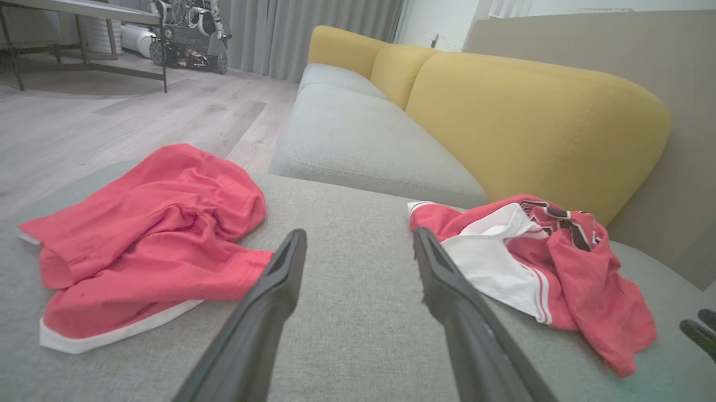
the plump yellow backrest located at (531, 122) observed depth:
67.0cm
closer: the surface at (62, 218) or the surface at (489, 41):
The surface at (62, 218)
depth reading for the surface at (485, 344):
6.0cm
the surface at (636, 305) camera depth:
29.4cm
sensor-to-surface at (491, 228) distance:
30.3cm
distance camera to the surface at (193, 298):
19.1cm
distance from camera to the surface at (501, 249):
28.9cm
distance the surface at (489, 41) to the plump yellow backrest located at (531, 122):
105.3cm
